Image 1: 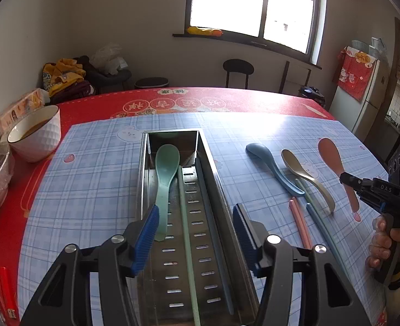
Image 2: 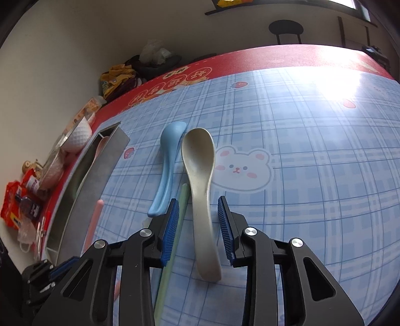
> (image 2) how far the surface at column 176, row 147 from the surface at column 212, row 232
About 113 mm.
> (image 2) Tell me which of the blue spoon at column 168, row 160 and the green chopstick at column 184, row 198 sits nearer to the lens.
The green chopstick is closer to the camera.
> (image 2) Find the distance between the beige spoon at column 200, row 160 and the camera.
149 mm or so.
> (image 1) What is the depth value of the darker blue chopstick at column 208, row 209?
I'd say 209 mm.
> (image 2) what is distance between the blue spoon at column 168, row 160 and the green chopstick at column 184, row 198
Roughly 55 mm.
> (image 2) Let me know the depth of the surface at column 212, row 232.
About 106 mm.
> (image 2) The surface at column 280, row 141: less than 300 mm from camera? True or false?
True.
